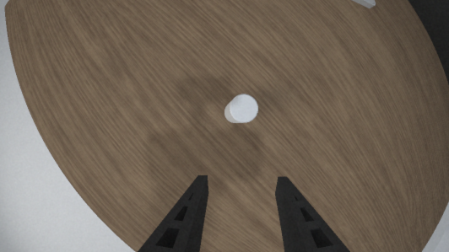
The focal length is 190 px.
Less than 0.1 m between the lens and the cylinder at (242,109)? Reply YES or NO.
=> NO
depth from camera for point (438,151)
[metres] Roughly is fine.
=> Approximately 0.32 m
